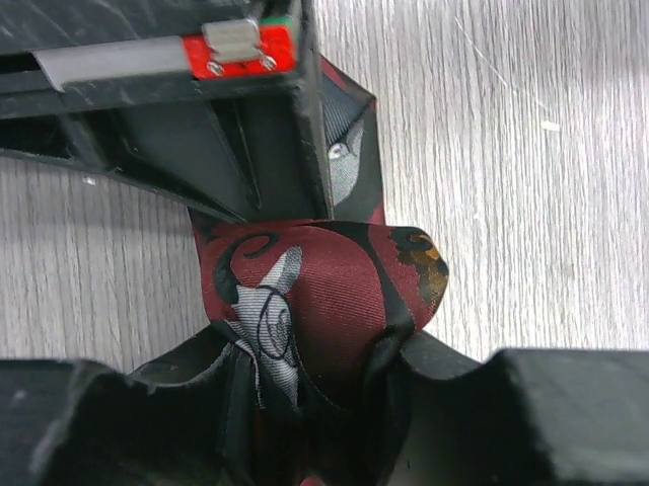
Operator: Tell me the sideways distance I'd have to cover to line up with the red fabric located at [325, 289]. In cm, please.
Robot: Right 0.3 centimeters.
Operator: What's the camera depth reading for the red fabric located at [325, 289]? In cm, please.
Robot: About 9.1 centimeters.
